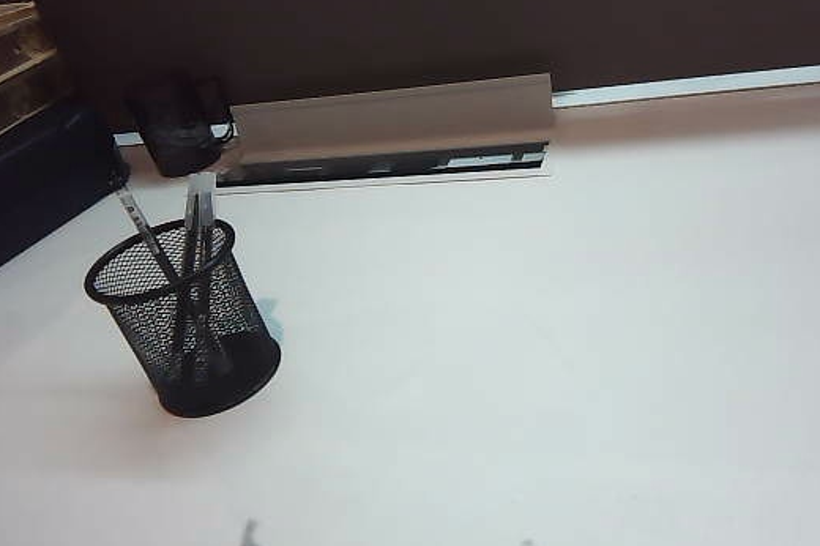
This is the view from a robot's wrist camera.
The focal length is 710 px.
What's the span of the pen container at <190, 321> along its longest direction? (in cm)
Approximately 10.5 cm.
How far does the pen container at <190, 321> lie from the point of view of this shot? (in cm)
Approximately 42.8 cm.
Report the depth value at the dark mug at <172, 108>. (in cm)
Approximately 78.9 cm.
